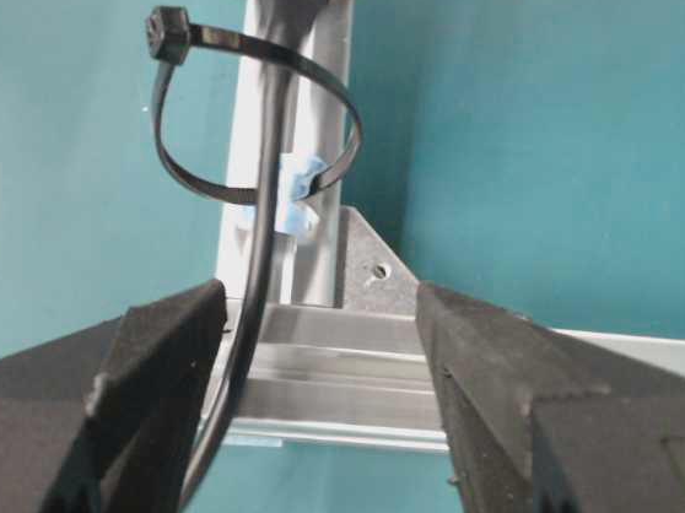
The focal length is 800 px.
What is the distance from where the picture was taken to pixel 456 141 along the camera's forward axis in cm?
24.7

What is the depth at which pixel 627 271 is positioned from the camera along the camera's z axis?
9.37 inches

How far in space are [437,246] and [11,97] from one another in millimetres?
132

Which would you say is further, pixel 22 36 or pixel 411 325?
pixel 22 36

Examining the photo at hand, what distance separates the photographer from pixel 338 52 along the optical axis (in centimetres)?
21.5

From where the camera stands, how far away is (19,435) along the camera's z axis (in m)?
0.072

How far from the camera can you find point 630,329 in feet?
0.759

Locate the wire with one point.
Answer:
(265,211)

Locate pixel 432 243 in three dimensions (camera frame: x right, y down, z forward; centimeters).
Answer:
(2.6, -0.4, 23.4)

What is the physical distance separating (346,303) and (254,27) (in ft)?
0.271

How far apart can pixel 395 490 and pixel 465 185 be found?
92 mm

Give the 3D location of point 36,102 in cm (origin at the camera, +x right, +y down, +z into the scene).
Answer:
(-9.0, -4.5, 23.4)

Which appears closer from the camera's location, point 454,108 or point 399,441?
point 399,441

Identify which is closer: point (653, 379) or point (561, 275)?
point (653, 379)

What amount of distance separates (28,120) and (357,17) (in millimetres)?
107

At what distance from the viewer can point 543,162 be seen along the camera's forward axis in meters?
0.248

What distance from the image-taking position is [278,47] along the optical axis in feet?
0.478

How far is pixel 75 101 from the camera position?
236mm
